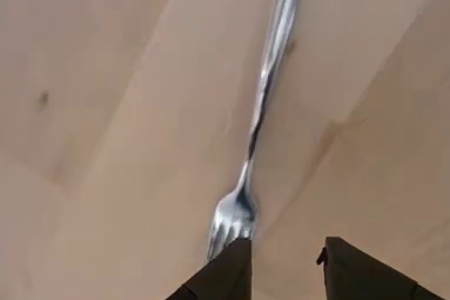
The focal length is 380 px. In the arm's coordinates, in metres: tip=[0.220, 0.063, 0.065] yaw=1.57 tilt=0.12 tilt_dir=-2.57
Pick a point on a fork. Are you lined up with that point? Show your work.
Fork: pixel (250, 153)
Spot straight below the gripper: (289, 194)
Offset right in the picture ≈ -0.018 m
Offset up in the picture ≈ 0.019 m
Picture right, in the arm's axes = (cos(yaw), sin(yaw)) = (cos(1.57), sin(1.57)) = (0.001, 1.000)
Picture up, in the arm's axes = (-sin(yaw), cos(yaw)) = (-1.000, 0.001)
Move = offset right * picture right + offset up * picture up = -0.018 * (0.001, 1.000) + 0.019 * (-1.000, 0.001) = (-0.019, -0.018) m
New position = tip + move = (0.220, 0.063) + (-0.019, -0.018) = (0.201, 0.045) m
Distance to move = sqrt((-0.019)^2 + (-0.018)^2) = 0.026 m
Lined up (within 0.02 m)? 0.026 >= 0.02, so no
